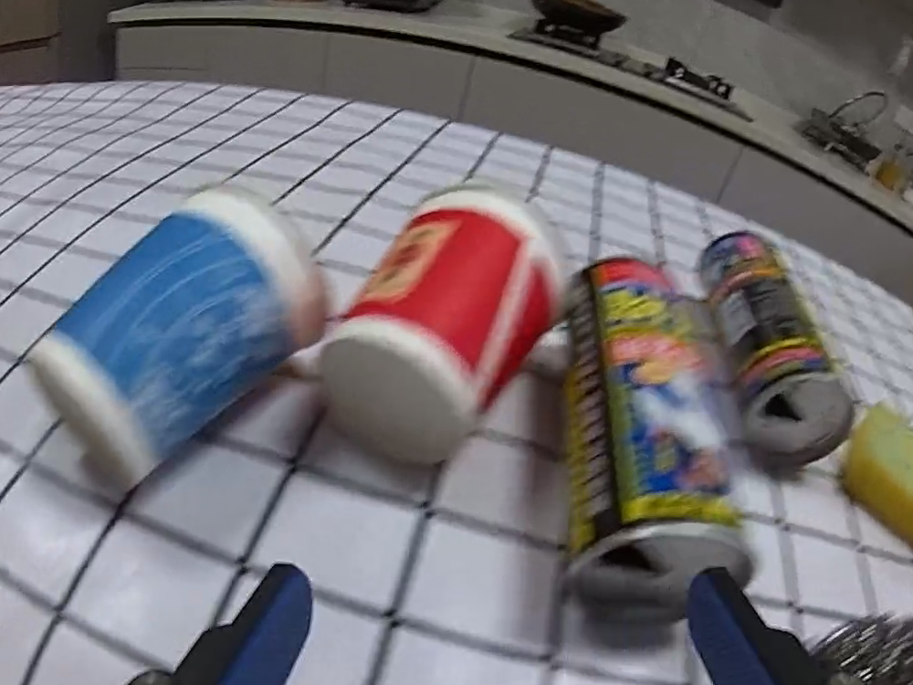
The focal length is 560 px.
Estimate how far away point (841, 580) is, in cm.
19.2
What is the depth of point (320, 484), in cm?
17.3
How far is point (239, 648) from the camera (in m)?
0.082
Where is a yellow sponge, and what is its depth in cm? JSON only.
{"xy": [897, 475], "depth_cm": 21.7}
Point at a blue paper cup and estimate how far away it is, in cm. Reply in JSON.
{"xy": [217, 293], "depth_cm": 15.0}
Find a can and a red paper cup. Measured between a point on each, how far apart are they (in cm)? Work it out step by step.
Can: pixel (654, 516), depth ~ 13.5 cm
Red paper cup: pixel (466, 289), depth ~ 17.0 cm
Gap in the image plane ~ 8.1 cm
Depth gap = 17.0 - 13.5 = 3.5 cm
Straight-line distance = sqrt(gap in the image plane**2 + depth gap**2) = sqrt(8.1**2 + 3.5**2) = 8.8 cm
